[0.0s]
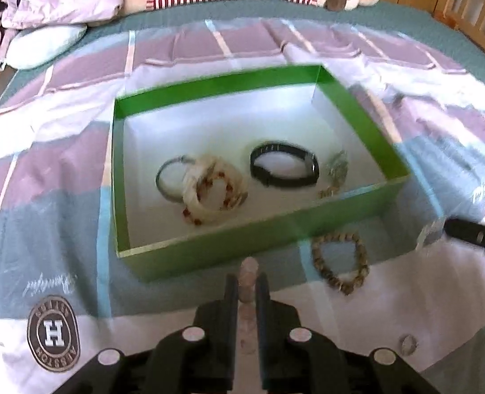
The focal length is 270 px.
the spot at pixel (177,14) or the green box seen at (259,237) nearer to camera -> The green box seen at (259,237)
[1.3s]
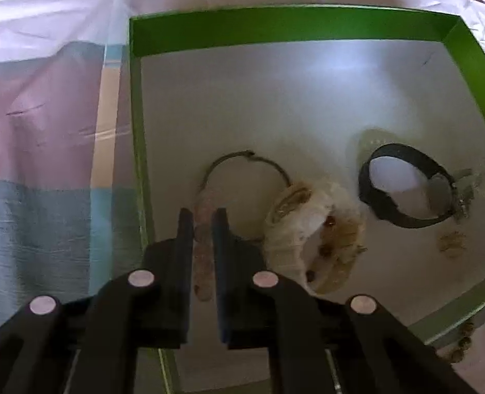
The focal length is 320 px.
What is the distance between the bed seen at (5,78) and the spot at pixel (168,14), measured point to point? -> 168 millimeters
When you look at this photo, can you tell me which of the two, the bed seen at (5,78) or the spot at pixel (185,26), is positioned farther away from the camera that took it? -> The bed seen at (5,78)
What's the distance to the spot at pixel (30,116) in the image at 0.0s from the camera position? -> 385 millimeters
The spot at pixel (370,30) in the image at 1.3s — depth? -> 200 millimeters
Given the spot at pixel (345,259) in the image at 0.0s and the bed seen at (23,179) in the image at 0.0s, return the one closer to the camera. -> The spot at pixel (345,259) in the image at 0.0s
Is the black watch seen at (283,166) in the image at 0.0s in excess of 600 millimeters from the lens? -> No
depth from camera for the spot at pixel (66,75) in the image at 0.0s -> 460 millimeters
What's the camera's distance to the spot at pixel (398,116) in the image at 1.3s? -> 240 millimeters
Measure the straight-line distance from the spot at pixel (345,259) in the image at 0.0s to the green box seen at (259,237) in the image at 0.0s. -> 100 millimeters
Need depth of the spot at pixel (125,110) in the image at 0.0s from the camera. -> 306 millimeters
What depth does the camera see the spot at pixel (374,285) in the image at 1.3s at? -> 200 millimeters
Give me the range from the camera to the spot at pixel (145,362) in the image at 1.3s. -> 168 millimeters
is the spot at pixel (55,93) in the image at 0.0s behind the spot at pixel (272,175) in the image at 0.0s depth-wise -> Yes
